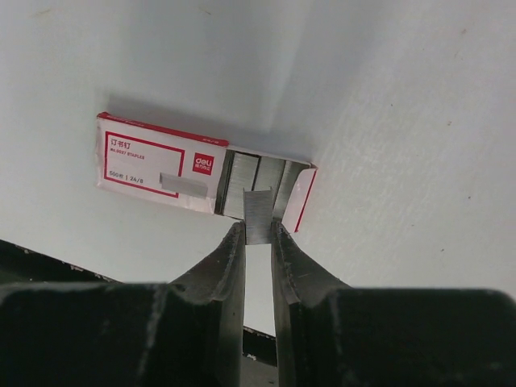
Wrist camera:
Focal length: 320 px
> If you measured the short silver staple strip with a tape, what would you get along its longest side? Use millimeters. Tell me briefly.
Maybe 25 millimetres.
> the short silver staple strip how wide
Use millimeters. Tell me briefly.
Roughly 13 millimetres.
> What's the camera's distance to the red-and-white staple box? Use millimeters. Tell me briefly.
169 millimetres, roughly.
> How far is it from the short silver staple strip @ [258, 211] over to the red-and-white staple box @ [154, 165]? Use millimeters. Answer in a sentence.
That's roughly 64 millimetres.
